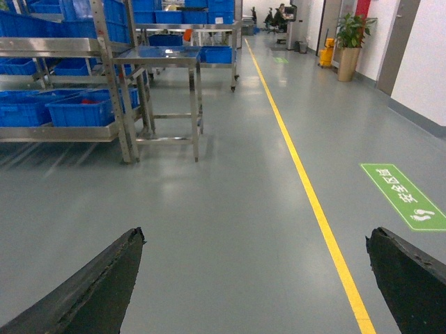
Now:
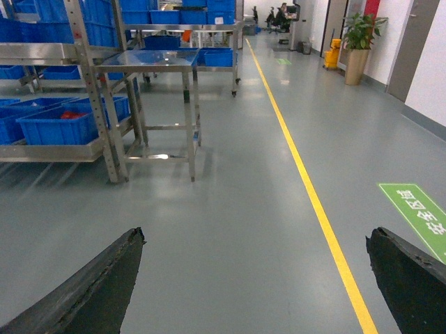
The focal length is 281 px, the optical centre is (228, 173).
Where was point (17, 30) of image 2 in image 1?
[43, 28]
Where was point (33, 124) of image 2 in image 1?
[60, 108]
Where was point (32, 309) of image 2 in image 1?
on the gripper
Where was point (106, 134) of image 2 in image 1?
[122, 118]
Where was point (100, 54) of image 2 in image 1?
[116, 49]
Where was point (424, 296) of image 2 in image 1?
on the gripper
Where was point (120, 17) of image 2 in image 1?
[132, 16]
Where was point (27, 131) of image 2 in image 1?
[54, 115]
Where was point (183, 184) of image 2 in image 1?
[188, 164]
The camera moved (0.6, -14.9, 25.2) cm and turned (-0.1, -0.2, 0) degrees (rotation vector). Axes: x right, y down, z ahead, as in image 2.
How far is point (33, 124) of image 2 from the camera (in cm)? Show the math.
Match in image 1: (60, 108)
Lens distortion: small
With the camera's turn undone = (60, 108) rotated by (0.1, 0.2, 0) degrees = (61, 108)
Disparity in x = 61 - 33 = 28 px
Pixels from centre = 61 - 228 = -167 px
Depth = (focal length · move right - pixels from centre · move ahead) / disparity = (281 · 0.6 - (-167) · 25.2) / 28 = (168.6 - (-4208.4)) / 28 = 4377 / 28 = 156.3 cm
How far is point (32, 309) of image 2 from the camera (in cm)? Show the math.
Match in image 1: it moves with the camera, so can't triangulate
Estimated depth ≈ 6.2 cm
